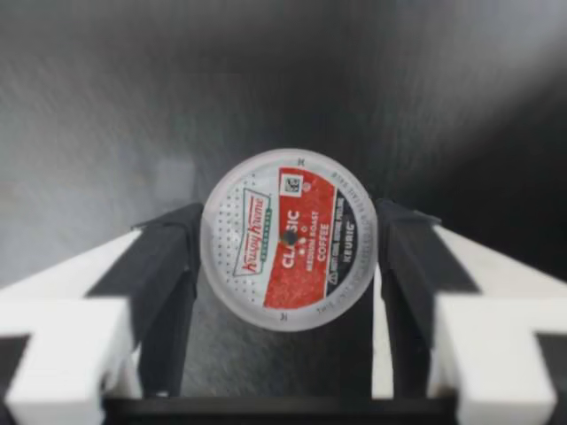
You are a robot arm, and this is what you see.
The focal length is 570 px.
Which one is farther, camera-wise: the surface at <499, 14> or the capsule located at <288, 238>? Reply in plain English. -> Seen from the camera, of the surface at <499, 14> and the capsule located at <288, 238> the further one is the surface at <499, 14>.
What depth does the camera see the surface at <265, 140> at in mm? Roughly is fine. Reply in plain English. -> From the viewpoint of this photo, the surface at <265, 140> is 285 mm away.
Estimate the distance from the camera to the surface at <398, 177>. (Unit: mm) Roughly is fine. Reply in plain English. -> From the viewpoint of this photo, the surface at <398, 177> is 278 mm away.
